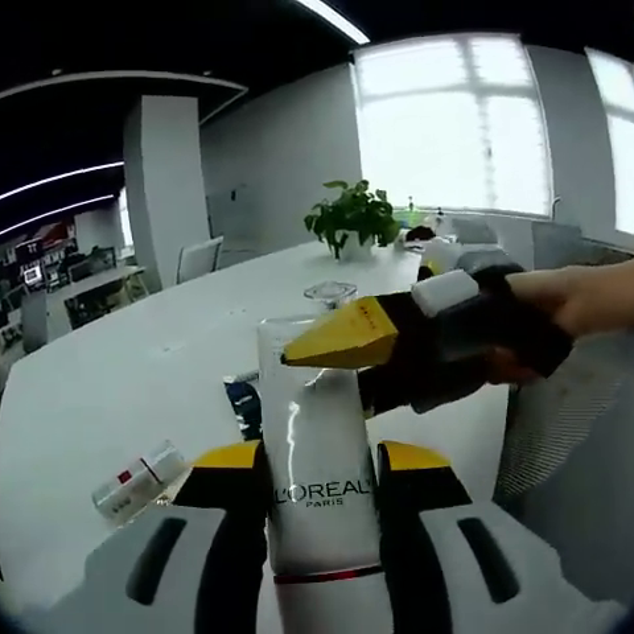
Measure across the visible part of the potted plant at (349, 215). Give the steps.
True size ≈ 36.0 cm
Edge pixels: (306, 227), (391, 205)
Apparent size = sqrt((391 - 306)^2 + (227 - 205)^2) = 88 px
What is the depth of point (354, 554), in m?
0.071
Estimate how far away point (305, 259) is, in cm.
121.5
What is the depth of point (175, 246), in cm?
254.4
